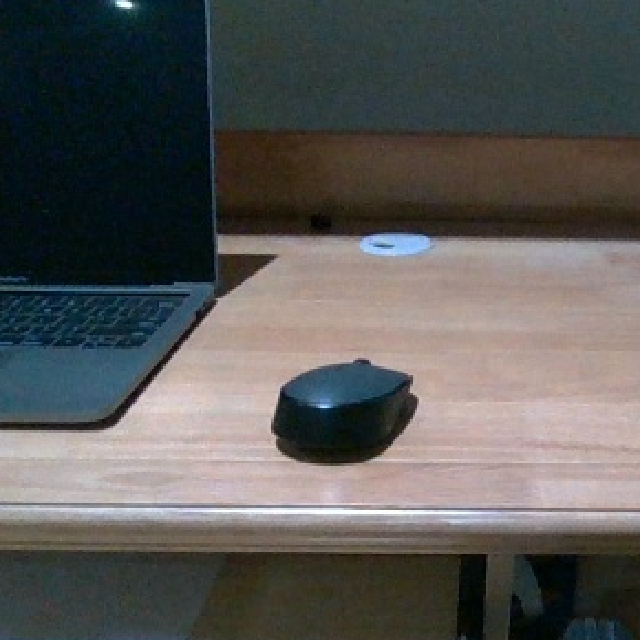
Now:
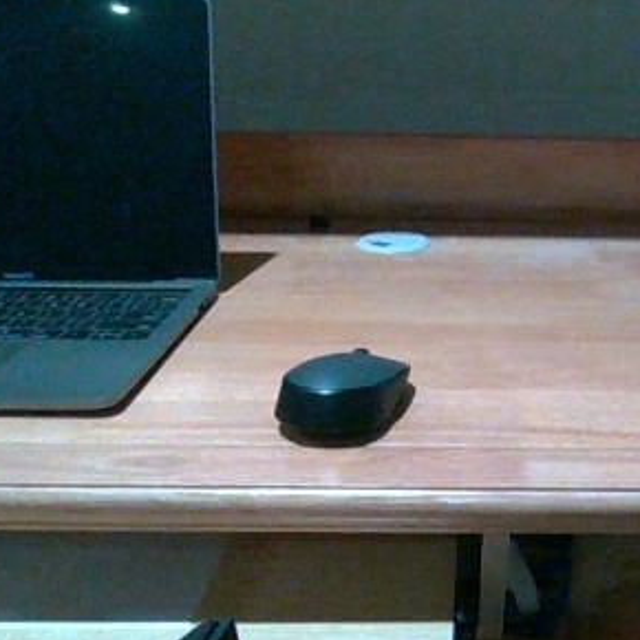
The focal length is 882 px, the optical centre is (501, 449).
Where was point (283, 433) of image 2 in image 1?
[281, 448]
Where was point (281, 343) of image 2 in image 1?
[280, 350]
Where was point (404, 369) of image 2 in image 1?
[406, 381]
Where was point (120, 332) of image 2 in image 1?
[114, 339]
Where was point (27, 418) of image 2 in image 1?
[17, 430]
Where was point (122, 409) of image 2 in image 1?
[115, 421]
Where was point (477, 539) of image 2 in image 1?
[481, 558]
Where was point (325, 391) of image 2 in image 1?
[324, 405]
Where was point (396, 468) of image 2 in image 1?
[397, 486]
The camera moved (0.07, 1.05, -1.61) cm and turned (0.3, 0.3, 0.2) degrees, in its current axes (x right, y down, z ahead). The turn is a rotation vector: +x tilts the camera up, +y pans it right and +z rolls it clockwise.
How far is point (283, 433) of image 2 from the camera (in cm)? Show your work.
Same point in image 1: (281, 448)
Lens distortion: small
Without the rotation = (281, 448) rotated by (-0.3, -0.3, -0.2) degrees = (276, 453)
Parallax in y = 453 - 433 = 20 px
Pixels from centre = 453 - 449 = 4 px
Depth = (focal length * move down - pixels from centre * move ahead) / parallax = (882 * 1.05 - 4 * (-1.61)) / 20 = (926.1 - (-6.44)) / 20 = 932.54 / 20 = 46.6 cm
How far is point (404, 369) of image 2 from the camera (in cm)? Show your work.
Same point in image 1: (406, 381)
Lens distortion: small
Without the rotation = (406, 381) rotated by (-0.3, -0.3, -0.2) degrees = (401, 386)
Parallax in y = 386 - 369 = 17 px
Pixels from centre = 386 - 449 = -63 px
Depth = (focal length * move down - pixels from centre * move ahead) / parallax = (882 * 1.05 - (-63) * (-1.61)) / 17 = (926.1 - 101.43) / 17 = 824.67 / 17 = 48.5 cm
